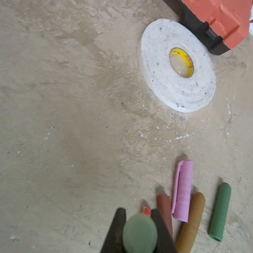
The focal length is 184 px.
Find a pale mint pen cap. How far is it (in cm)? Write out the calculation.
Pixel: (140, 235)
Opposite edges: (123, 247), (155, 247)
Size in pixels = 155 - 123 = 32 px
Actual size: about 1.1 cm
Depth = focal length * actual size / size in pixels = 184 * 1.1 / 32 = 6.3 cm
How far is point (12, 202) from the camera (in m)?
0.126
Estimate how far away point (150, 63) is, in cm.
21.1
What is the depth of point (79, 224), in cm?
14.2
